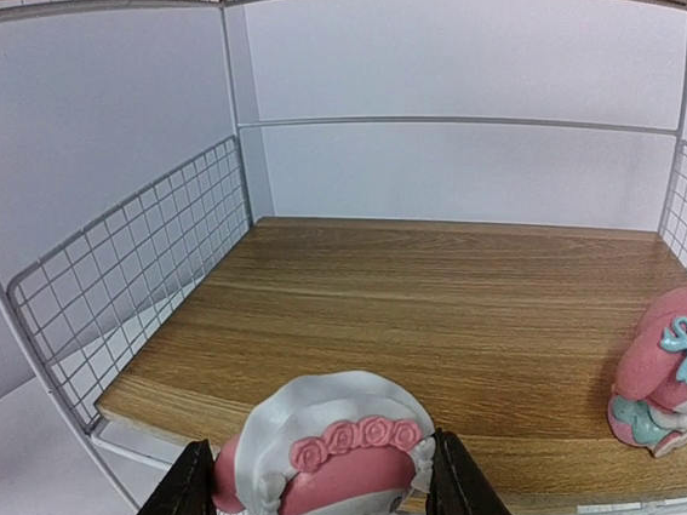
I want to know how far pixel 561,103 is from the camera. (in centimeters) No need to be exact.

It's 42 centimeters away.

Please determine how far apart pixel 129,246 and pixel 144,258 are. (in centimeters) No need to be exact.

Around 4 centimeters, point to point.

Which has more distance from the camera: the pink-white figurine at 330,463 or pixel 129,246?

Pixel 129,246.

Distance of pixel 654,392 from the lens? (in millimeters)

Around 100 millimeters.

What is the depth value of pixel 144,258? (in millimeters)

That's 637 millimeters.

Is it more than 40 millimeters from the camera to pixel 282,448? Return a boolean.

true

